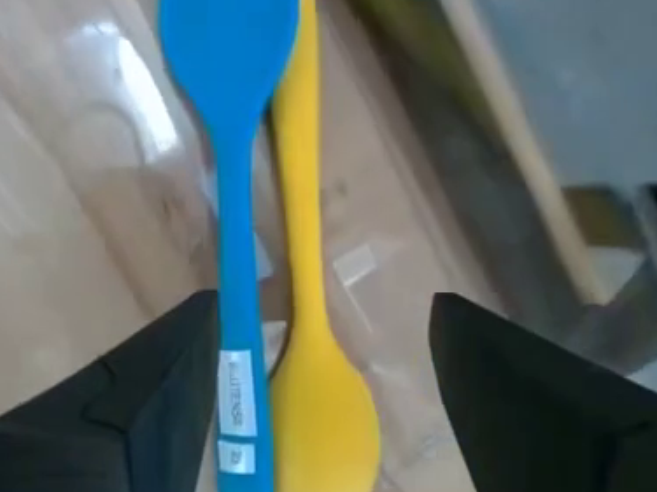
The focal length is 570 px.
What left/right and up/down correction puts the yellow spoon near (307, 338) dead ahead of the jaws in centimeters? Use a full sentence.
Along its own axes, the gripper should go toward the yellow spoon near (307, 338) by 0.1 cm left and 4.5 cm down.
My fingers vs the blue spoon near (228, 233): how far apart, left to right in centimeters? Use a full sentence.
The sideways correction needed to align the end effector with the blue spoon near (228, 233) is 2.5 cm left.
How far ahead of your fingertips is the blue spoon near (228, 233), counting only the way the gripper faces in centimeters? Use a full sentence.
Looking down the gripper's axis, the fingertips are behind the blue spoon near (228, 233) by 6.5 cm.
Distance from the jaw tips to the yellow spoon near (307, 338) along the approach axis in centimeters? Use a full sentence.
In the gripper's forward direction, the gap from the tips to the yellow spoon near (307, 338) measures 6.4 cm.
